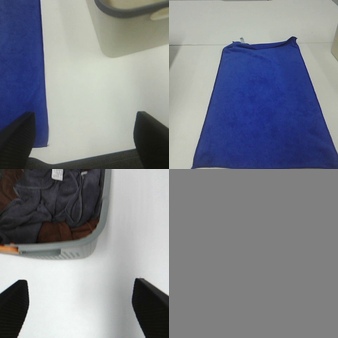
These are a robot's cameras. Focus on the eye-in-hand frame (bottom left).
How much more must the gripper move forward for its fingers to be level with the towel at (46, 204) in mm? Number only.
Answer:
321
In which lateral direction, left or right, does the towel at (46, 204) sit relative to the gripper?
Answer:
left
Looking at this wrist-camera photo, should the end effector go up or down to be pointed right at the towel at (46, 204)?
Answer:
up
